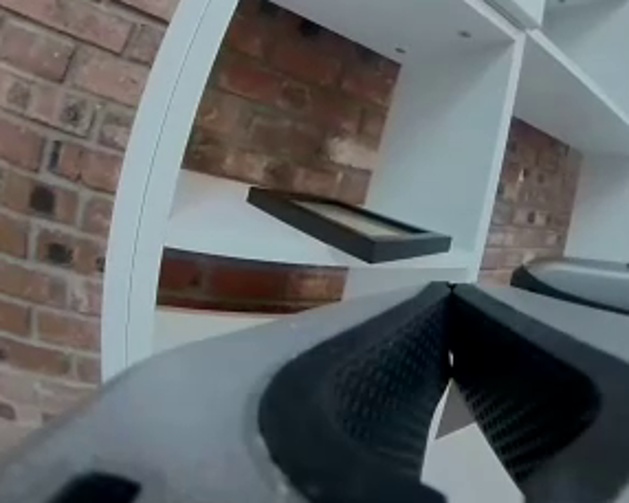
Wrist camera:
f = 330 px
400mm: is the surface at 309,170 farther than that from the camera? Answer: Yes.
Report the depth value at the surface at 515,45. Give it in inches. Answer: Around 9.7in.
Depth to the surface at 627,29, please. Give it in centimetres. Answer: Roughly 35.6cm from the viewpoint.
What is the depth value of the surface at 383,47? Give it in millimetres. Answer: The depth is 398mm.
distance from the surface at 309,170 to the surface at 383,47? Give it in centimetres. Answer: Somewhere around 22.9cm.
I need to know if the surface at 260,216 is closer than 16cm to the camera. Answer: No.
